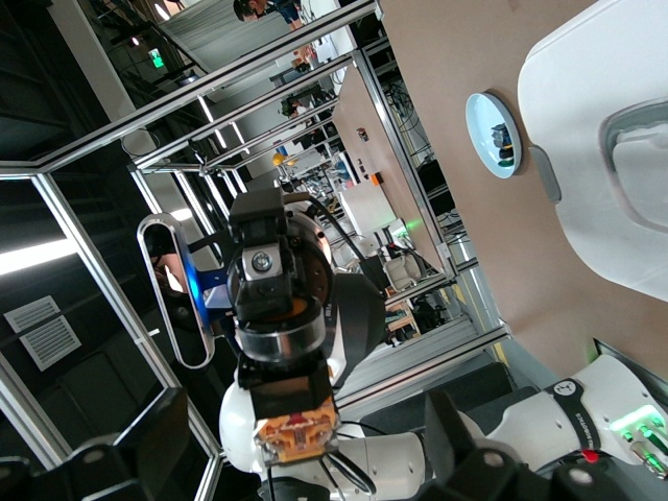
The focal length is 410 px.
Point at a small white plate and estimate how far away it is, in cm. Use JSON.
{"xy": [485, 112], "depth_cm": 79.9}
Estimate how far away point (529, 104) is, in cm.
38.8
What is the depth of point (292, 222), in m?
0.345
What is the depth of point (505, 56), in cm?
67.2
